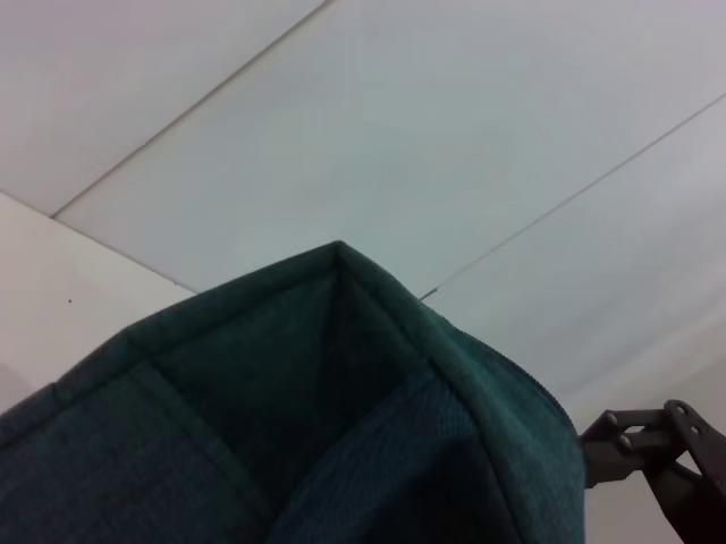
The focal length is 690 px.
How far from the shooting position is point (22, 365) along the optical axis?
0.34m

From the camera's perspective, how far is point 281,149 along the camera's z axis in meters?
0.48

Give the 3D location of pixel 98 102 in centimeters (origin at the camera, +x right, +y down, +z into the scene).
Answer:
(-14.5, -9.7, 39.2)

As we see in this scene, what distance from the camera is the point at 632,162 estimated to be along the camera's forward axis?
2.217ft

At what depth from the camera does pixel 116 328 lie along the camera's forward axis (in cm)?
44.0

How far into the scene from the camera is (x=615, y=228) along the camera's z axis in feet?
2.54

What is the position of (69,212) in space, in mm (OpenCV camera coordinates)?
(-184, -40, 448)

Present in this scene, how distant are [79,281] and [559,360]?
0.79 meters

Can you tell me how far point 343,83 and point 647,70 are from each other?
0.28 meters

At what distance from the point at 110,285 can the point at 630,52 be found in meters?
0.43

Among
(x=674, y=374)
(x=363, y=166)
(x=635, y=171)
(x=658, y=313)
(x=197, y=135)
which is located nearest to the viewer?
(x=197, y=135)

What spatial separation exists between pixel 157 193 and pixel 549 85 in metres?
0.31

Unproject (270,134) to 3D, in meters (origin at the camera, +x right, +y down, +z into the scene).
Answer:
(-0.057, -0.095, 0.463)

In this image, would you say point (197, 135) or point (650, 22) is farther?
point (650, 22)

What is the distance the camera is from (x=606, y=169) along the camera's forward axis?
66.7 centimetres

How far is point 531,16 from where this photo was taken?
1.561 ft

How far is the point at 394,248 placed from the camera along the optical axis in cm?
63.0

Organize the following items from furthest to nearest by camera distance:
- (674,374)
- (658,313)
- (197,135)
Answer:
(674,374)
(658,313)
(197,135)

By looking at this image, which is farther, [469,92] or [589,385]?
[589,385]

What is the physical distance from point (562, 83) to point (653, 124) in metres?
0.15

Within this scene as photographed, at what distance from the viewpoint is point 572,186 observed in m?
0.67

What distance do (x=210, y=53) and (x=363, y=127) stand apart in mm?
132

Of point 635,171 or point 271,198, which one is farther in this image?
point 635,171
